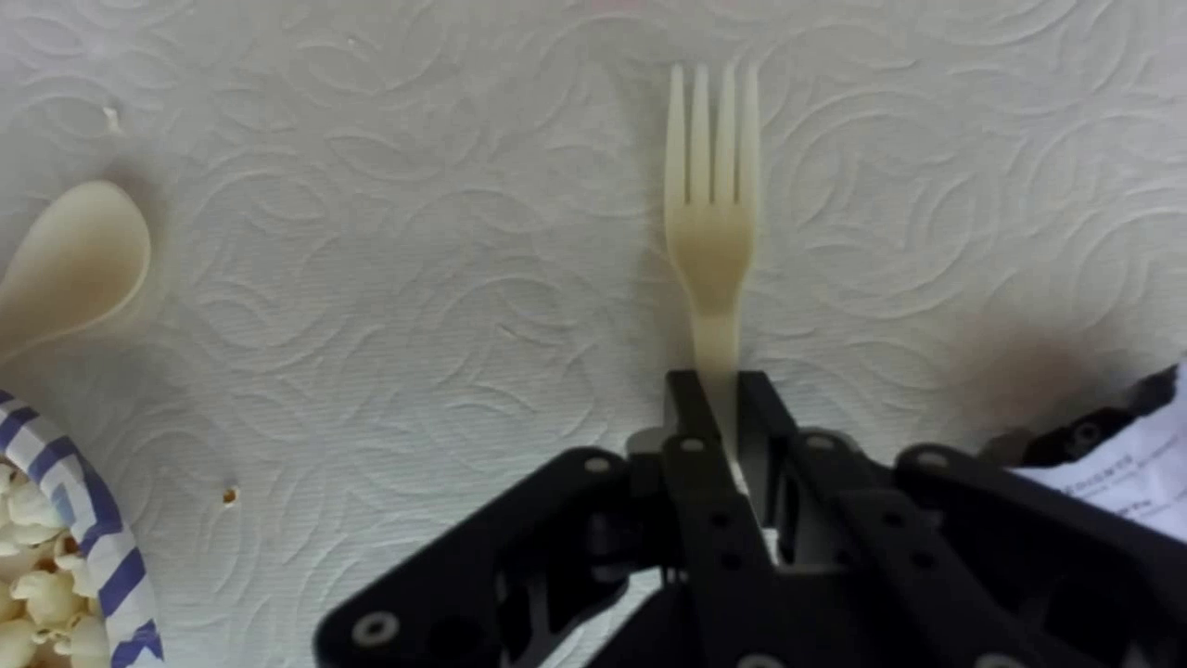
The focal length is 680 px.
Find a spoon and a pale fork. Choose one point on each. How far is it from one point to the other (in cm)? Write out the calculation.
Spoon: at (84, 255), depth ~ 18.6 cm
Pale fork: at (713, 243), depth ~ 16.8 cm
Difference in the image plane ~ 16.9 cm
Depth difference = 18.6 - 16.8 = 1.8 cm
Distance = sqrt(difference in the image plane**2 + depth difference**2) = sqrt(16.9**2 + 1.8**2) = 17.0 cm
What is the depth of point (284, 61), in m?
0.19
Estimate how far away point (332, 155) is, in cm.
18.9
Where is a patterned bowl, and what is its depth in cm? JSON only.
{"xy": [97, 520], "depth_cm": 15.4}
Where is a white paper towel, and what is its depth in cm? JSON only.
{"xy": [417, 306], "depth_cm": 18.3}
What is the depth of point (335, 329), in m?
0.19
